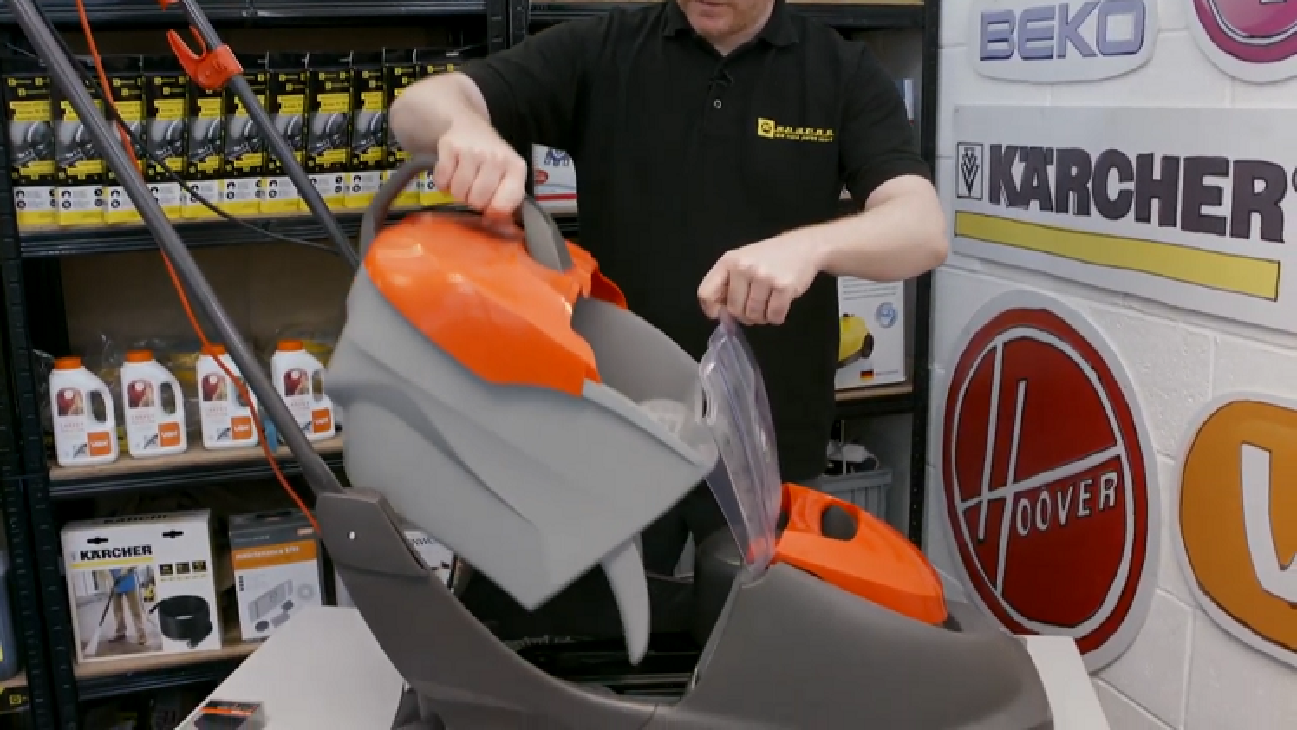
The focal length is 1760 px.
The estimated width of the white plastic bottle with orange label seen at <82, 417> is 0.11 meters.
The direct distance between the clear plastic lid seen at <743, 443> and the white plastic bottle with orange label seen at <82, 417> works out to 1.44 meters.
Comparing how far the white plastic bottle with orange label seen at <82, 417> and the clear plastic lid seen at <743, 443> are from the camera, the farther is the white plastic bottle with orange label.
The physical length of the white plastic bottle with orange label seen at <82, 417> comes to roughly 0.19 meters.
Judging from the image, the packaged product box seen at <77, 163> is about 0.28 meters long.
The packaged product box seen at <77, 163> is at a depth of 2.94 meters.
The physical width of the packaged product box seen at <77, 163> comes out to 0.08 meters.
